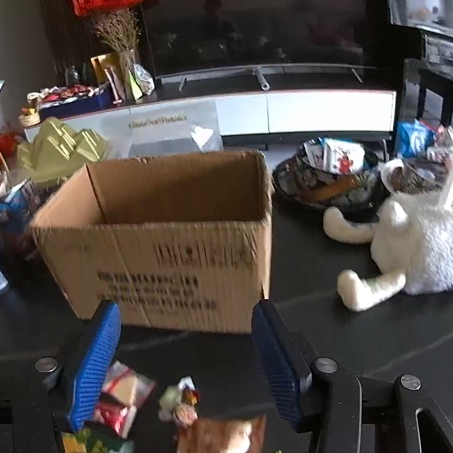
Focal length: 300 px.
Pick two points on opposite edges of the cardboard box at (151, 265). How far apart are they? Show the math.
Actual size ≈ 20.3 cm
Opposite edges: (151, 157), (151, 326)
Size in pixels = 326 - 157 = 169 px
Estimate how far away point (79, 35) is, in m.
1.445
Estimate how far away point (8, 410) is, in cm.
6.0
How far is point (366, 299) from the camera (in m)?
0.293
